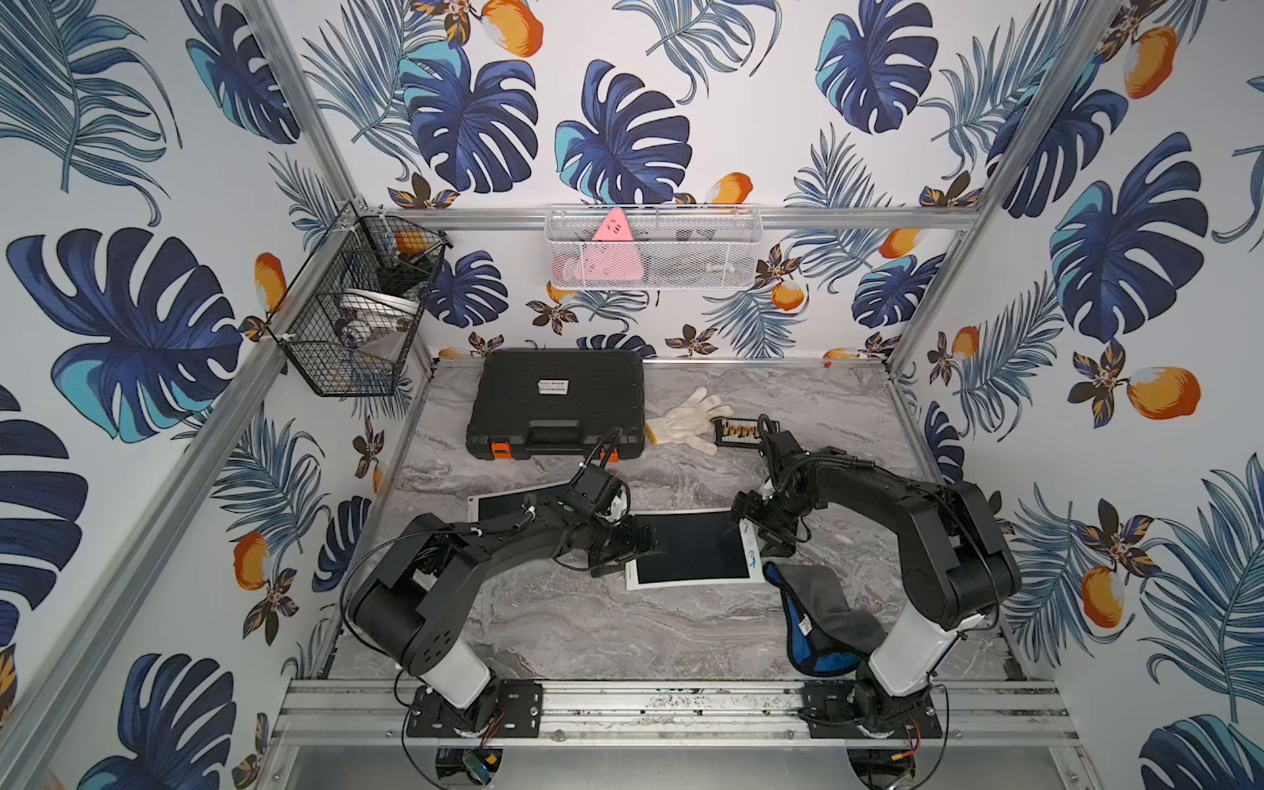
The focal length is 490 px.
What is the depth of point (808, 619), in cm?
83.2
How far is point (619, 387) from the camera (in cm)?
109.4
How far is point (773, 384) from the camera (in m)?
1.203
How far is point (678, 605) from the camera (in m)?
0.867
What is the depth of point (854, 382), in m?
1.207
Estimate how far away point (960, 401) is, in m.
1.022
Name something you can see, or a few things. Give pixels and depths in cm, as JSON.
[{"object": "aluminium base rail", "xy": [981, 714], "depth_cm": 77.9}, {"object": "black plastic tool case", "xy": [560, 403], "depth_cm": 107.2}, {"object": "white knit work glove", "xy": [690, 422], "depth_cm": 112.1}]
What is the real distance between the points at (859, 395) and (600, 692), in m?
0.867
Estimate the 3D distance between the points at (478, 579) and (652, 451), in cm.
63.4
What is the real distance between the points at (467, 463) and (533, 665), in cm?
44.3
